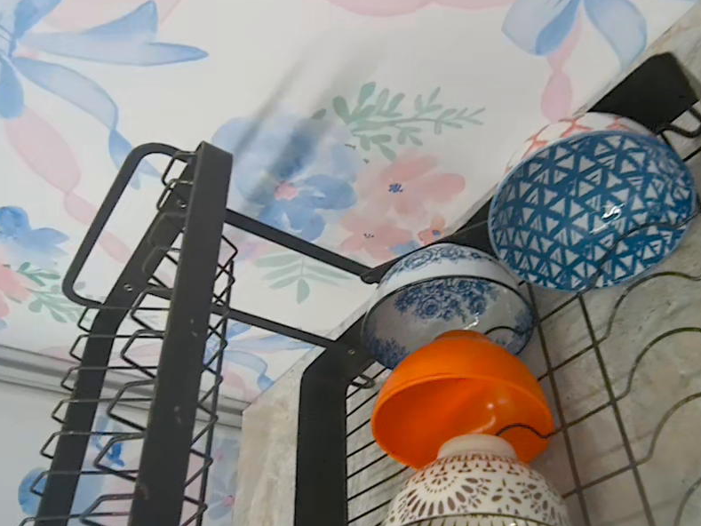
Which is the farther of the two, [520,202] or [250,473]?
[250,473]

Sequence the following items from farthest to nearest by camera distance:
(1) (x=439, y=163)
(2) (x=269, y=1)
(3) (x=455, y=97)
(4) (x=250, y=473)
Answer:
(4) (x=250, y=473) → (1) (x=439, y=163) → (3) (x=455, y=97) → (2) (x=269, y=1)

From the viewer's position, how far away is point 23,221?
0.60m

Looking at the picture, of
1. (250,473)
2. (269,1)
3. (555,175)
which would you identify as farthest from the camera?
(250,473)

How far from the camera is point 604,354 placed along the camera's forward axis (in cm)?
35.9

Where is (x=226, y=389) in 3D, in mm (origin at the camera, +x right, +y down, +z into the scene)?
(-158, 158, 848)

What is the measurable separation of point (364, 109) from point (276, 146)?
0.08 m

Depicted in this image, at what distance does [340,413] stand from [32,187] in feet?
1.06

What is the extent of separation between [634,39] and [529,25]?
8.5 cm

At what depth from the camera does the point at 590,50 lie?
1.431 feet

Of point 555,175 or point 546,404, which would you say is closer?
point 546,404

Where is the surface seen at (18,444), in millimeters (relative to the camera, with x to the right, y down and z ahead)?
(-358, 188, 745)

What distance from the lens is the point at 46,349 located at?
764 mm

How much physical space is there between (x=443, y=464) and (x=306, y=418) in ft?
0.81

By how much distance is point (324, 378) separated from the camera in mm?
570

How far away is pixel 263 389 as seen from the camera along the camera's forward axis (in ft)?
2.78

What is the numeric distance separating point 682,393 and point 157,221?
0.33 m

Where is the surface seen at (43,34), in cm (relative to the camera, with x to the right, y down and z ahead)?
(-20.8, -15.1, 46.0)

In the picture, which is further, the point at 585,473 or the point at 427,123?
the point at 427,123

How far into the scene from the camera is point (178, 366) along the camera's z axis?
0.893ft

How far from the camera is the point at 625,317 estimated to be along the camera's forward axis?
14.03 inches

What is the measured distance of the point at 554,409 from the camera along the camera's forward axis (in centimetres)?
36.1

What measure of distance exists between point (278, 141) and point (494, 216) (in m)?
0.24
